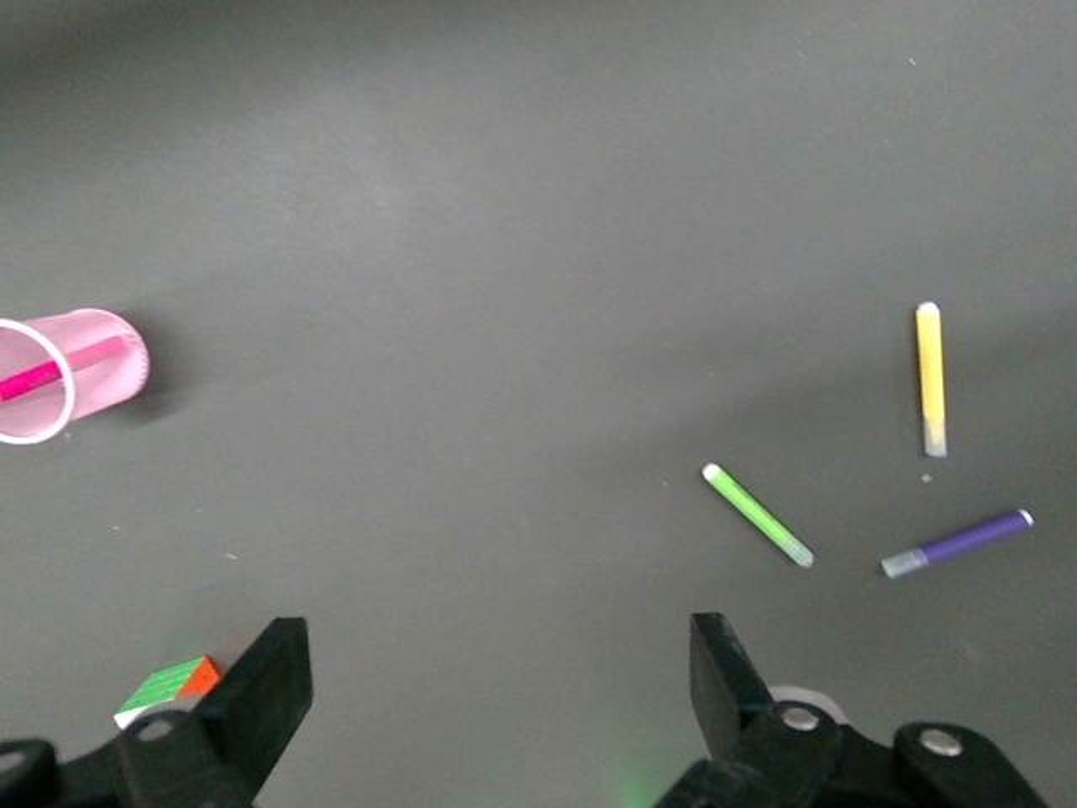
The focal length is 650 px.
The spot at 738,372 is 0cm above the table.
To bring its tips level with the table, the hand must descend 40cm.
